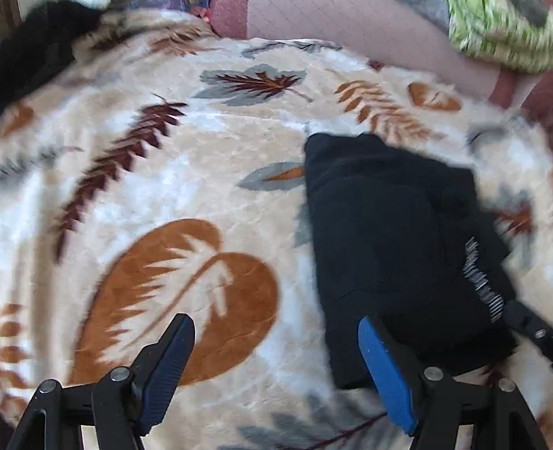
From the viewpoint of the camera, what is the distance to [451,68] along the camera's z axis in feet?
1.55

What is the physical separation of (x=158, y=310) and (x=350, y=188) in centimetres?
15.2

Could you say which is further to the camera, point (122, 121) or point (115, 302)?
point (122, 121)

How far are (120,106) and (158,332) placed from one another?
0.895 feet

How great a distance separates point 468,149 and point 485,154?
1.75 inches

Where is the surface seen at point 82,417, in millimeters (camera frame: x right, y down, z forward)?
(-59, 57, 51)

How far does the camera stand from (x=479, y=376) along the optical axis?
147 millimetres

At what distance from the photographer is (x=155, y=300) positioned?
16.1 cm

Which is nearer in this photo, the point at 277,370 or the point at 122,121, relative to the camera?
the point at 277,370

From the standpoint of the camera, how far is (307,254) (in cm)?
19.8

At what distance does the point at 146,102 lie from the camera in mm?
287

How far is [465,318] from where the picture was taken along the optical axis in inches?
5.11

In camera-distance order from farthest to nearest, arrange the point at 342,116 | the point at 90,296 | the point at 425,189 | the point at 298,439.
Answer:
the point at 342,116 → the point at 425,189 → the point at 90,296 → the point at 298,439

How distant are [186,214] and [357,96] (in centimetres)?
28.6

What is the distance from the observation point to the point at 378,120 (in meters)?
0.32

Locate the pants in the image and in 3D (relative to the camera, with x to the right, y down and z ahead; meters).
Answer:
[395,253], at (0.073, 0.016, 0.156)

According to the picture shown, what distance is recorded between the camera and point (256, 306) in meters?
0.17

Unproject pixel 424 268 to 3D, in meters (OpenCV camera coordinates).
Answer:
(0.090, 0.025, 0.148)
